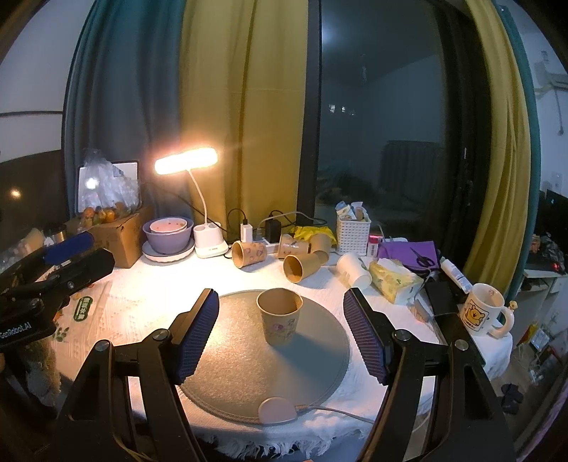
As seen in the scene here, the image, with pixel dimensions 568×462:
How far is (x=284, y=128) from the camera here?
623 mm

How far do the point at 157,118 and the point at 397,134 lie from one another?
1.04 metres

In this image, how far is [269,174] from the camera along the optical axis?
662mm

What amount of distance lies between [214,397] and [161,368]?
0.27m

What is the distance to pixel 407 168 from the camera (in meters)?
0.93

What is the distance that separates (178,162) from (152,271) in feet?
0.98

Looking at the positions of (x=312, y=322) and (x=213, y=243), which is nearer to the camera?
(x=312, y=322)

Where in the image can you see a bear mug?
(485, 313)

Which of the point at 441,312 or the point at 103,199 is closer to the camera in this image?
the point at 441,312

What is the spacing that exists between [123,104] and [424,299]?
42.24 inches

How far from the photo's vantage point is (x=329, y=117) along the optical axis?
2.666 ft

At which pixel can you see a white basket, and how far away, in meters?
[353, 235], 0.642 meters

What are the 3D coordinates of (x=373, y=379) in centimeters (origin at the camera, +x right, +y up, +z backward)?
(14.6, -23.2, -27.0)

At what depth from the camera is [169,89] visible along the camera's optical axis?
508mm

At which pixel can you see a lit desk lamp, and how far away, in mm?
(208, 245), 651 mm

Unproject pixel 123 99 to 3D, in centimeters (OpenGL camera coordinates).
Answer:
(-54.8, 46.5, -49.1)

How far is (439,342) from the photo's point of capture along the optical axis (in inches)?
12.13

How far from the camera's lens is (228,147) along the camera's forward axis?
60.4cm

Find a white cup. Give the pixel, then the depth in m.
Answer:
[351, 270], 0.494 m

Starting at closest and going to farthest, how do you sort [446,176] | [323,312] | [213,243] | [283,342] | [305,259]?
1. [283,342]
2. [323,312]
3. [305,259]
4. [213,243]
5. [446,176]

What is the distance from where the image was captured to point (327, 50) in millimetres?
687
